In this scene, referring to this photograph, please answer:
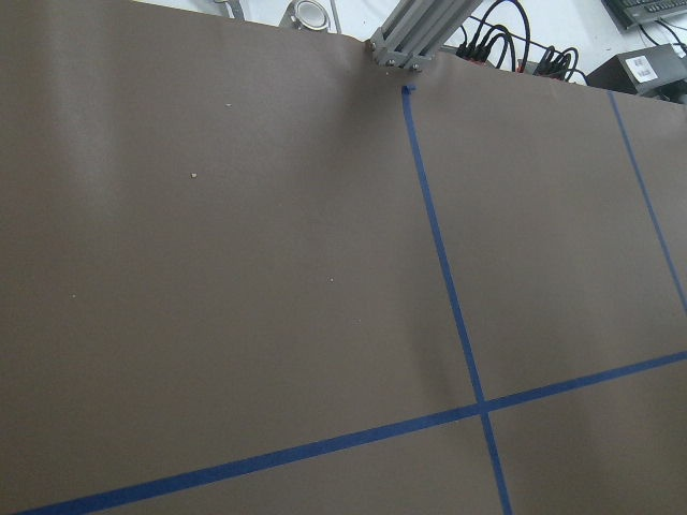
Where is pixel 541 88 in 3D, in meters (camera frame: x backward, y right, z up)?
(-0.674, 0.268, 0.232)

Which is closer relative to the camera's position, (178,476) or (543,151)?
(178,476)

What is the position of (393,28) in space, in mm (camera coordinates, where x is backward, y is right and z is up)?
(-515, 52, 239)

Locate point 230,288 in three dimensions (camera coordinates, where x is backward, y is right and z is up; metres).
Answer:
(-0.395, -0.090, -0.023)

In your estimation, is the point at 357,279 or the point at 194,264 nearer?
the point at 194,264

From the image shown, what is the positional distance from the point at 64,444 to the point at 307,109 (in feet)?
1.13

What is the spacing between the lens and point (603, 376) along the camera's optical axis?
1.830 feet

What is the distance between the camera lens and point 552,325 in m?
0.55

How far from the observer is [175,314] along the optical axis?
371mm

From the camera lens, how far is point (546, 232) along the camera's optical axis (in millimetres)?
589

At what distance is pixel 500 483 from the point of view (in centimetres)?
45.3

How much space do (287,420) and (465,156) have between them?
35.2 centimetres

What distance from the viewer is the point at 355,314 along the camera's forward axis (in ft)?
1.44

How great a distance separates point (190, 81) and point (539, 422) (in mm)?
462

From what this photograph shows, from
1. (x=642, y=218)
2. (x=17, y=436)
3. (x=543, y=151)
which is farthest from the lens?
(x=642, y=218)

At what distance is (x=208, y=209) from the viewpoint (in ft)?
1.34

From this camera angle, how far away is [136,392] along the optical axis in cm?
34.4

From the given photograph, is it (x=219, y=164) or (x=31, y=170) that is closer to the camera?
(x=31, y=170)

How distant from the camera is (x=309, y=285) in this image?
42.7 centimetres

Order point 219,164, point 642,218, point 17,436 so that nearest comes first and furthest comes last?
point 17,436
point 219,164
point 642,218

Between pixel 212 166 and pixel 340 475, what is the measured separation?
0.893 ft

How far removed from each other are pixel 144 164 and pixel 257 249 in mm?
111

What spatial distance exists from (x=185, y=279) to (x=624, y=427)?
0.49 meters
